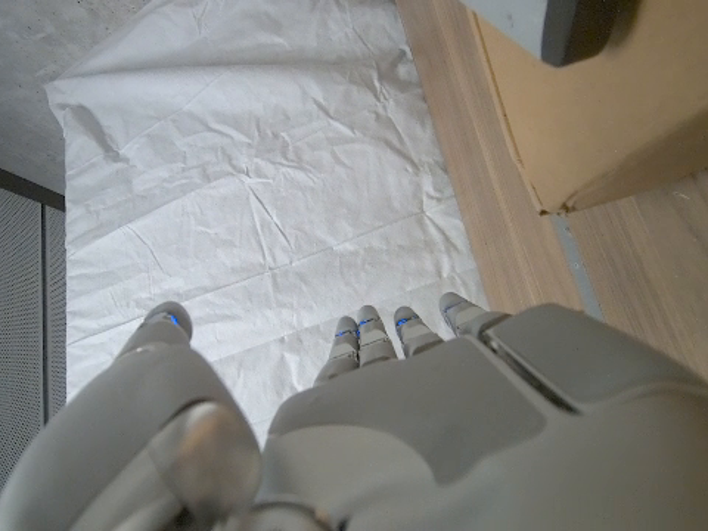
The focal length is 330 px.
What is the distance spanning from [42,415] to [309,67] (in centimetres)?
146.2

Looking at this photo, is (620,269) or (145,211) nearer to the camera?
(620,269)

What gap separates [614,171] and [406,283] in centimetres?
43.3

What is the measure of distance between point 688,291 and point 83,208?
96.3 centimetres

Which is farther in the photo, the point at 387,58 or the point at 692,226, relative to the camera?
the point at 387,58

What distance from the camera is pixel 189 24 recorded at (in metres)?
0.750

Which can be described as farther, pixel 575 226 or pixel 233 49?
pixel 233 49

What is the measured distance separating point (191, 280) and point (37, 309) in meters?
1.102

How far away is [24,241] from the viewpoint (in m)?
1.183

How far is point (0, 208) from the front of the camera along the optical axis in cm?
113.0

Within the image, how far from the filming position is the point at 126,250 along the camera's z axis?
656 millimetres

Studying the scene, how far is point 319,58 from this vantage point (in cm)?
66.1

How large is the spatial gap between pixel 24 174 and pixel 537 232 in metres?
1.802

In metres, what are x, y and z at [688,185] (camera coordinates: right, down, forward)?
(0.153, -0.033, 0.171)

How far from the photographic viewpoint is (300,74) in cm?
64.8

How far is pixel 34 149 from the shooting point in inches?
44.64

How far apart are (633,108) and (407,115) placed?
0.543 meters

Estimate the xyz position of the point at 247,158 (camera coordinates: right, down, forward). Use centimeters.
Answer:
(-21.6, -19.4, 64.0)

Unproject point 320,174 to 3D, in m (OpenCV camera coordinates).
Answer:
(-0.065, -0.154, 0.612)

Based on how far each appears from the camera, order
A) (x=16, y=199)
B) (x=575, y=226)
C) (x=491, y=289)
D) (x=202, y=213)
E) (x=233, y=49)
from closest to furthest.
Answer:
(x=575, y=226)
(x=491, y=289)
(x=202, y=213)
(x=233, y=49)
(x=16, y=199)

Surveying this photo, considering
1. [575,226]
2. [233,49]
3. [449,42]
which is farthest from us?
[233,49]

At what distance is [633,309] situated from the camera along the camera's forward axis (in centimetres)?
22.3

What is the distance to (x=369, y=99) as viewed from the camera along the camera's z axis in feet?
2.041
